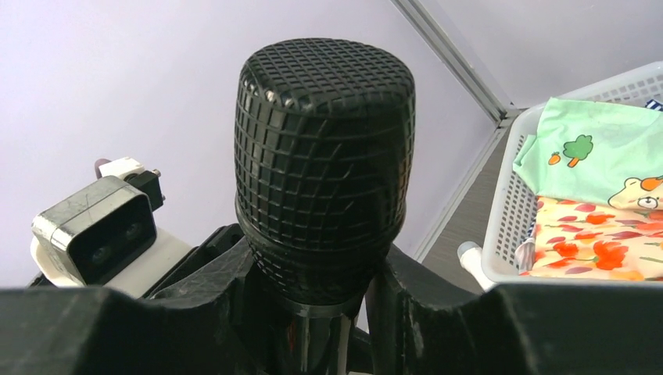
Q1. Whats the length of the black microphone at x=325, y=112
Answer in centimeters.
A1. Approx. 7.5cm

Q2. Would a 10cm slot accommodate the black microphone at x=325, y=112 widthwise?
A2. Yes

